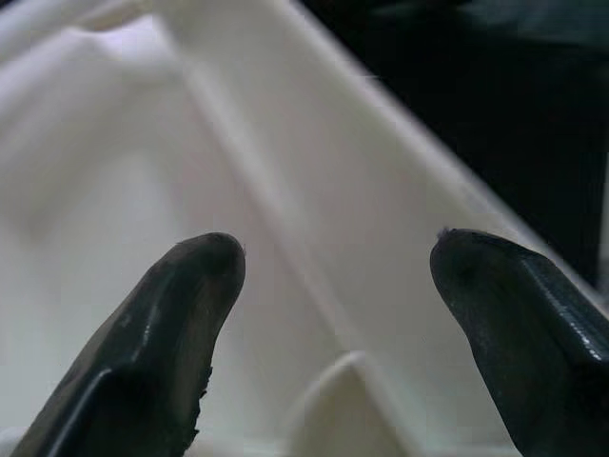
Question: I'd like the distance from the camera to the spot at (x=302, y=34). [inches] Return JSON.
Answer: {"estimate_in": 6.2}

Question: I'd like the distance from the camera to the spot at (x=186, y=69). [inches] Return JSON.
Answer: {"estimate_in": 6.9}

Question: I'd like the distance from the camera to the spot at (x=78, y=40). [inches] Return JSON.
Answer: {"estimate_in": 8.0}

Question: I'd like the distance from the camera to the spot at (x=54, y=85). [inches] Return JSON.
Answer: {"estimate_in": 7.8}

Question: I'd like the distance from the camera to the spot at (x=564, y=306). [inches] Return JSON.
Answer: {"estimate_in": 2.4}

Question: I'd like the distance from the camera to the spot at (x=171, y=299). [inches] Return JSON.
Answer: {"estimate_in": 2.5}

